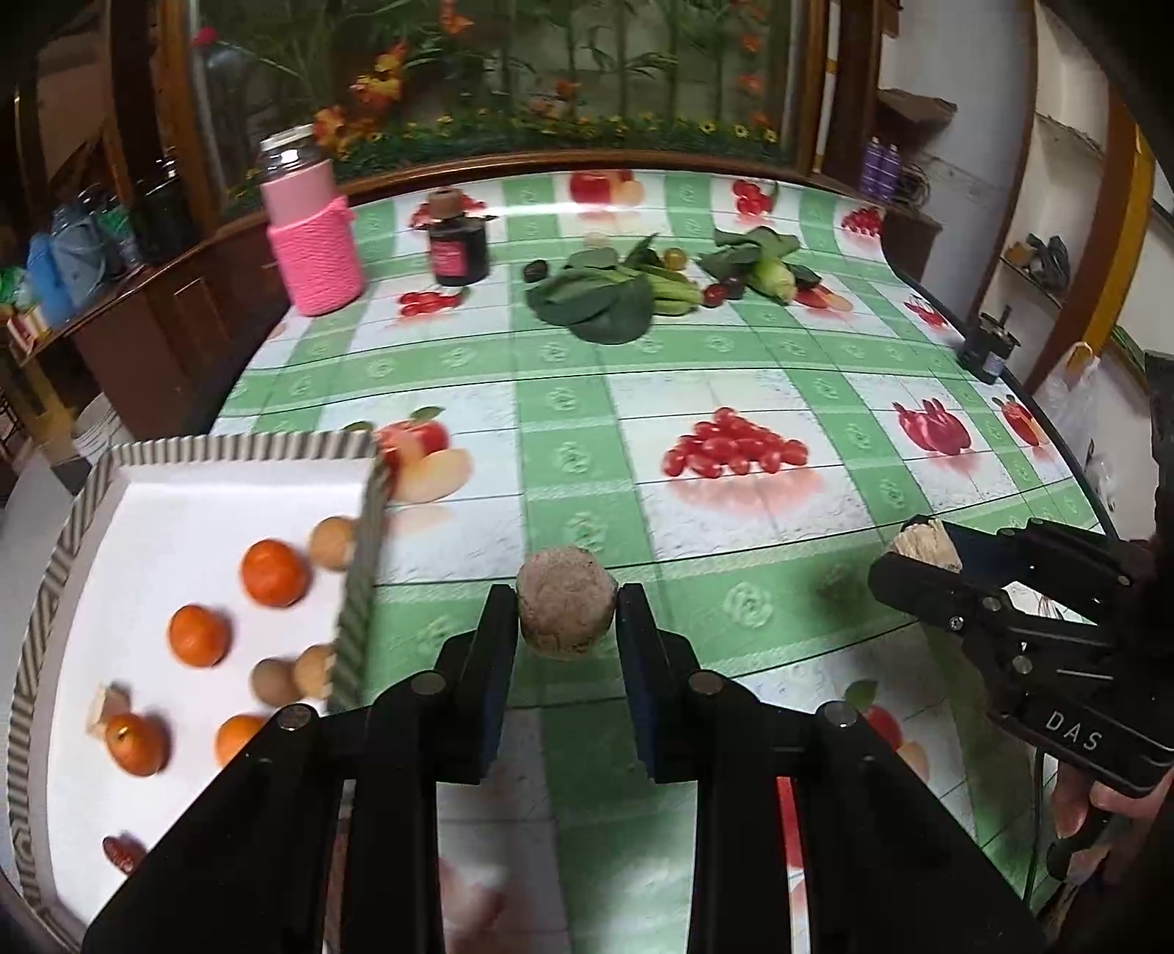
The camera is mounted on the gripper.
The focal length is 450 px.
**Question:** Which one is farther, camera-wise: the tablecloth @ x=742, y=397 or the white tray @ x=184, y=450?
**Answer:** The tablecloth.

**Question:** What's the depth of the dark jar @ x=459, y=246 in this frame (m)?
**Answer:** Approx. 0.362 metres.

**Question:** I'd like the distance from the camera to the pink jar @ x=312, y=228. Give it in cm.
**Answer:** Approx. 30.6 centimetres.

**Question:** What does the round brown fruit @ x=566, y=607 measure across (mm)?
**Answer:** Approx. 26 millimetres.

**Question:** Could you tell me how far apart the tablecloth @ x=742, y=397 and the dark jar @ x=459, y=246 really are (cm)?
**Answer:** Approx. 27.6 centimetres.

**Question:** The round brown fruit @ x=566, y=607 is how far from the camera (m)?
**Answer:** Approx. 0.112 metres.

